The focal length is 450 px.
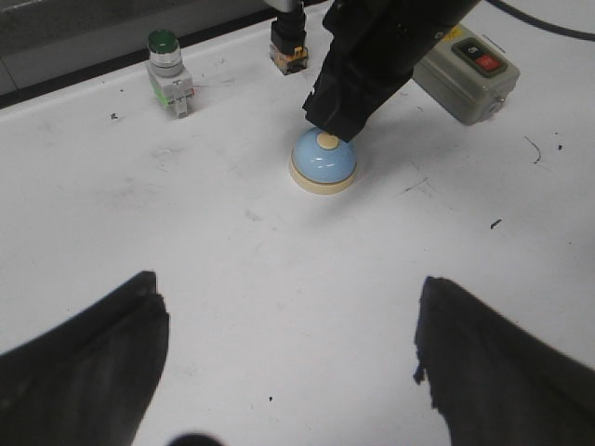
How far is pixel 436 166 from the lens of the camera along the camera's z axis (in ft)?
1.46

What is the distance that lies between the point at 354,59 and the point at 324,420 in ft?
0.80

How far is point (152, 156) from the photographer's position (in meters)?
0.42

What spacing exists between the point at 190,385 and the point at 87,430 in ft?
0.85

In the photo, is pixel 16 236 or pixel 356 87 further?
pixel 16 236

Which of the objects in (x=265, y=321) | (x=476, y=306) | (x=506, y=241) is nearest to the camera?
(x=476, y=306)

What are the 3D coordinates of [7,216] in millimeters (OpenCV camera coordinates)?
(-239, 11, 378)

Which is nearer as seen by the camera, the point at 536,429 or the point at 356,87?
the point at 536,429

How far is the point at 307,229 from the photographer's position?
1.293 feet

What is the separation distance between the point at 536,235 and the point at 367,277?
0.16 meters

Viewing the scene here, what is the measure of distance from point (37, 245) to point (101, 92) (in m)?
0.17

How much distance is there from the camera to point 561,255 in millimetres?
400

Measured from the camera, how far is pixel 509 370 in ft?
0.26

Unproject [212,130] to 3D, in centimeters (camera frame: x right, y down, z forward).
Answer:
(-8.4, -7.0, 44.7)

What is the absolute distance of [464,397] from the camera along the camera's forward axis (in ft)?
0.30

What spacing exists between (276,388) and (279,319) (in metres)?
0.05

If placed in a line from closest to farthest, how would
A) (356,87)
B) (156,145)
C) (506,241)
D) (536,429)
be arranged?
(536,429), (356,87), (506,241), (156,145)

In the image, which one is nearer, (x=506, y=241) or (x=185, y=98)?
(x=506, y=241)

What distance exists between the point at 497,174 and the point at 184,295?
31.3 centimetres

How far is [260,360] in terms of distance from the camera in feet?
1.09

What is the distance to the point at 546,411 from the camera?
0.07 meters

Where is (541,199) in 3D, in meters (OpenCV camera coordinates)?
(0.229, -0.003, 0.433)

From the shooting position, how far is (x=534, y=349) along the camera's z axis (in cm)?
7.9
